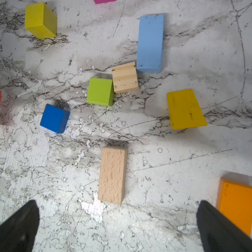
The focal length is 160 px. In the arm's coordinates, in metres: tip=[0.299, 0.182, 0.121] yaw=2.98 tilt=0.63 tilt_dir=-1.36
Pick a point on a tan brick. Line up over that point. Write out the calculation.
Tan brick: pixel (112, 175)
Going straight down, the gripper lands at: (139, 172)
Gap right in the image ≈ -0.030 m
Gap up in the image ≈ -0.003 m
Image right, in the arm's axes = (cos(yaw), sin(yaw)) = (cos(2.98), sin(2.98)) = (-0.987, 0.161)
Image up, in the arm's axes = (-sin(yaw), cos(yaw)) = (-0.161, -0.987)
Move = gap right · image right + gap up · image up = -0.030 · (-0.987, 0.161) + (-0.003) · (-0.161, -0.987) = (0.030, -0.002) m
Target = tip + move = (0.299, 0.182) + (0.030, -0.002) = (0.329, 0.180) m
Distance to move = √(0.030² + (-0.002)²) = 0.030 m
Lined up to begin with (within 0.02 m)? 0.030 ≥ 0.02, so no
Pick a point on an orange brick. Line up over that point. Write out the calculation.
Orange brick: pixel (237, 204)
Going straight down, the gripper lands at: (139, 172)
Gap right in the image ≈ 0.097 m
Gap up in the image ≈ -0.022 m
Image right, in the arm's axes = (cos(yaw), sin(yaw)) = (cos(2.98), sin(2.98)) = (-0.987, 0.161)
Image up, in the arm's axes = (-sin(yaw), cos(yaw)) = (-0.161, -0.987)
Move = gap right · image right + gap up · image up = 0.097 · (-0.987, 0.161) + (-0.022) · (-0.161, -0.987) = (-0.092, 0.037) m
Target = tip + move = (0.299, 0.182) + (-0.092, 0.037) = (0.207, 0.219) m
Distance to move = √((-0.092)² + 0.037²) = 0.099 m
Lined up to begin with (within 0.02 m)? 0.099 ≥ 0.02, so no
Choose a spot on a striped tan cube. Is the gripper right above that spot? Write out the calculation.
Striped tan cube: pixel (124, 77)
Going straight down, the gripper lands at: (139, 172)
Gap right in the image ≈ -0.014 m
Gap up in the image ≈ 0.106 m
Image right, in the arm's axes = (cos(yaw), sin(yaw)) = (cos(2.98), sin(2.98)) = (-0.987, 0.161)
Image up, in the arm's axes = (-sin(yaw), cos(yaw)) = (-0.161, -0.987)
Move = gap right · image right + gap up · image up = -0.014 · (-0.987, 0.161) + 0.106 · (-0.161, -0.987) = (-0.003, -0.107) m
Target = tip + move = (0.299, 0.182) + (-0.003, -0.107) = (0.296, 0.075) m
Distance to move = √((-0.003)² + (-0.107)²) = 0.107 m
Lined up (within 0.02 m)? 0.107 ≥ 0.02, so no
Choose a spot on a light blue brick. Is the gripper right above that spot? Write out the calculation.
Light blue brick: pixel (151, 43)
Going straight down, the gripper lands at: (139, 172)
Gap right in the image ≈ 0.018 m
Gap up in the image ≈ 0.141 m
Image right, in the arm's axes = (cos(yaw), sin(yaw)) = (cos(2.98), sin(2.98)) = (-0.987, 0.161)
Image up, in the arm's axes = (-sin(yaw), cos(yaw)) = (-0.161, -0.987)
Move = gap right · image right + gap up · image up = 0.018 · (-0.987, 0.161) + 0.141 · (-0.161, -0.987) = (-0.040, -0.136) m
Target = tip + move = (0.299, 0.182) + (-0.040, -0.136) = (0.259, 0.046) m
Distance to move = √((-0.040)² + (-0.136)²) = 0.142 m
Lined up (within 0.02 m)? 0.142 ≥ 0.02, so no
